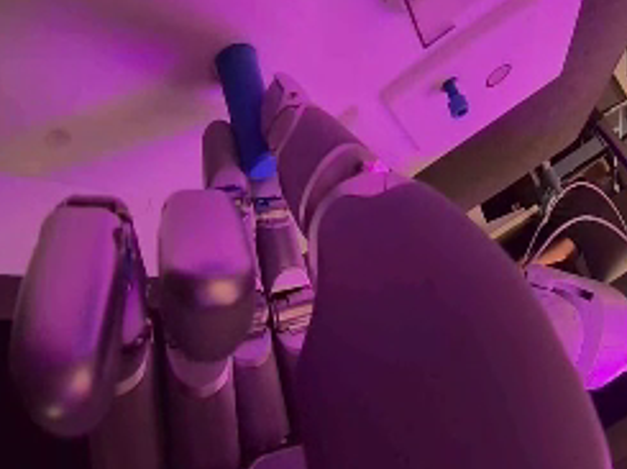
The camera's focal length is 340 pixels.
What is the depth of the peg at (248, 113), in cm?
12.1
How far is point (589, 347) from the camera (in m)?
0.311
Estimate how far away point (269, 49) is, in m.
0.140
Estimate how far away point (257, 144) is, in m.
0.116
